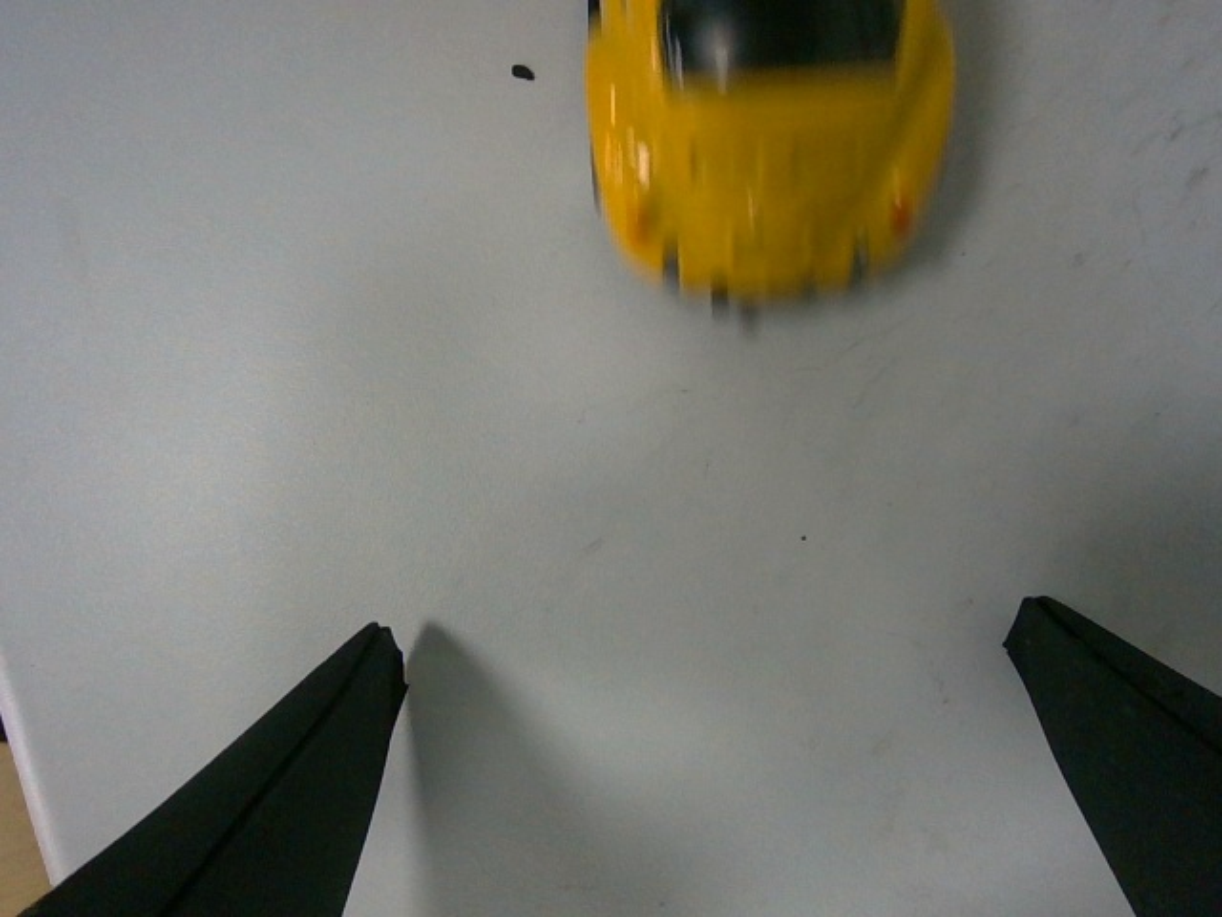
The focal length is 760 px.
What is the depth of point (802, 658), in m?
0.107
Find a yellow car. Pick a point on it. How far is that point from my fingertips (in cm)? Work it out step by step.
Where the fingertips would meet: pixel (671, 638), depth ~ 10.0 cm
Yellow car: pixel (770, 132), depth ~ 8.6 cm
Forward = object depth - fingertip depth = 8.6 - 10.0 = -1.4 cm
Right of the fingertips ~ 1.0 cm
Down from the fingertips ~ -6.1 cm
Total distance = sqrt(forward**2 + right**2 + down**2) = sqrt((-1.4)**2 + 1.0**2 + (-6.1)**2) = 6.3 cm
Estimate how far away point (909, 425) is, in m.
0.107
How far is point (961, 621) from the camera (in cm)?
10.6
